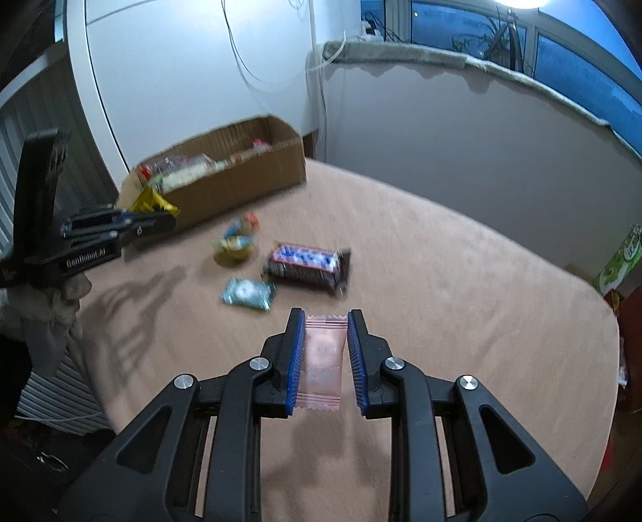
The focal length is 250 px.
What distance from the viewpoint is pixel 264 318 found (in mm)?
198

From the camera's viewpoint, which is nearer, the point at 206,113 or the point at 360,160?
the point at 206,113

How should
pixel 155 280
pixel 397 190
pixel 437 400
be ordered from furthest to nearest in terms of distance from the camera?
pixel 397 190
pixel 155 280
pixel 437 400

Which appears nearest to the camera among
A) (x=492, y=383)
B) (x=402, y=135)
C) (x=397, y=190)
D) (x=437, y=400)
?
(x=437, y=400)

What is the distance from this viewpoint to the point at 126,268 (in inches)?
9.49

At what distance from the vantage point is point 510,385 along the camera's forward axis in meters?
0.136

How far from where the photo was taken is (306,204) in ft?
0.960

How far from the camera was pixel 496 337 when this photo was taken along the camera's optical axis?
0.167 metres

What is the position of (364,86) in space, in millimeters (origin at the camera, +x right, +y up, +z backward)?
(124, 491, -597)

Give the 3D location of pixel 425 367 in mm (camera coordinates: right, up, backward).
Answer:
(77, -84, -161)

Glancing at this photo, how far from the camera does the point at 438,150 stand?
0.592 m

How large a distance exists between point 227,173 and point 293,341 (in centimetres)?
22.9

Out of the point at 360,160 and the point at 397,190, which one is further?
the point at 360,160

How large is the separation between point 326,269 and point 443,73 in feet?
1.968

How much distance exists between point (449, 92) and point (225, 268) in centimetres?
63.5

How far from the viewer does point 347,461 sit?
12.0cm

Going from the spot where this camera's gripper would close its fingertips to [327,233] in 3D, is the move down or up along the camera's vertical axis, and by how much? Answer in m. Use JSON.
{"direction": "up", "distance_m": 0.059}

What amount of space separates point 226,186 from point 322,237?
0.421 ft

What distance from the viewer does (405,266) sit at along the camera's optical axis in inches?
8.86

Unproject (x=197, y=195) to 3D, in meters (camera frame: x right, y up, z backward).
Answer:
(-0.143, 0.068, -0.254)

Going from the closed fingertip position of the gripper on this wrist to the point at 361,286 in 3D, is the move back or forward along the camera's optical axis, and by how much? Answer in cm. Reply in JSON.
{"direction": "forward", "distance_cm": 8.4}

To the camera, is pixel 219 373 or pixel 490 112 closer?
pixel 219 373

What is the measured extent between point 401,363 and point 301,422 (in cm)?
11.1

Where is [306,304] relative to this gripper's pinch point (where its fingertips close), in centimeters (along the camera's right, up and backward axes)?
(-1.4, -0.5, -7.5)

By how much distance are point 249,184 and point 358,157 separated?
600mm

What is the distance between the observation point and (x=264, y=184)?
293 mm

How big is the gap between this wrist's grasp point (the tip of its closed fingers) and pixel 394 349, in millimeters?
78
